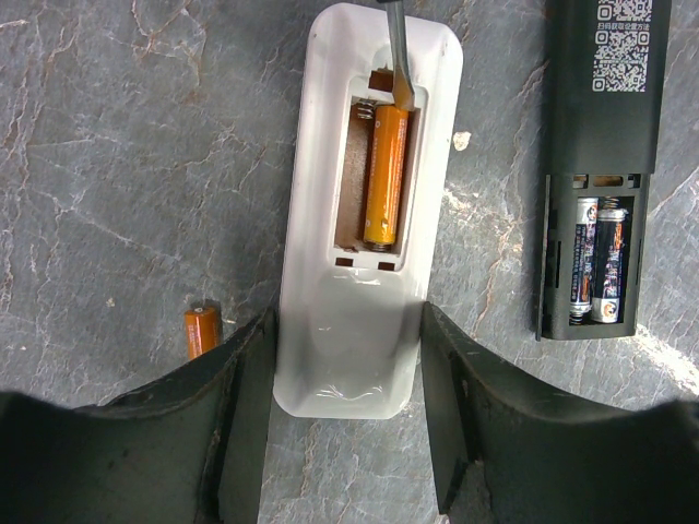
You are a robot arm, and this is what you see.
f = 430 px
**Question:** Suppose wrapping paper unrolled sideways across the frame reached the loose orange battery at x=201, y=331 first and the black remote at x=612, y=109 second. Which edge, left or right, did it start at?
**Answer:** left

**Question:** Is a rightward move in the image the correct choice for getting from the loose orange battery at x=201, y=331 to the white remote at x=316, y=218?
**Answer:** yes

**Question:** If this photo were turned upside down, would the white remote at x=316, y=218 show up to the right or left of the black remote at x=612, y=109?
**Answer:** right

**Question:** If a printer prints this photo starting from its bottom edge, which of the white remote at x=316, y=218 or the loose orange battery at x=201, y=331 gets printed first?
**Answer:** the loose orange battery

